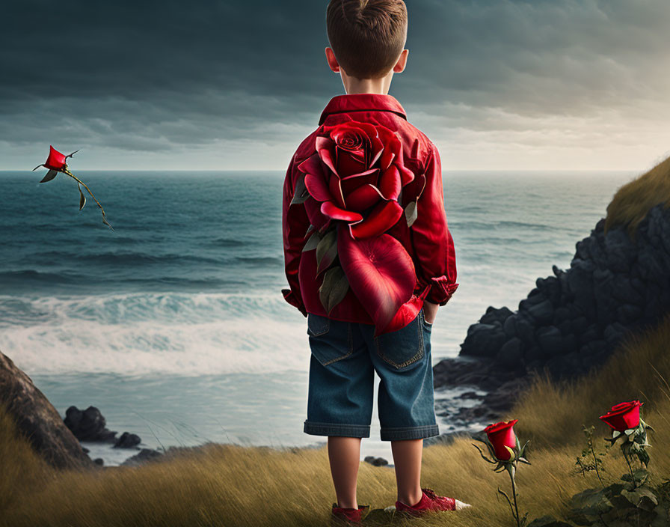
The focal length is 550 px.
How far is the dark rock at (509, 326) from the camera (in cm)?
808.6
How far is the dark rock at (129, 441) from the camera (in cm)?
689.6
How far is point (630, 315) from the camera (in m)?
6.336
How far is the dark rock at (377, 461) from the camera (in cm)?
535.2
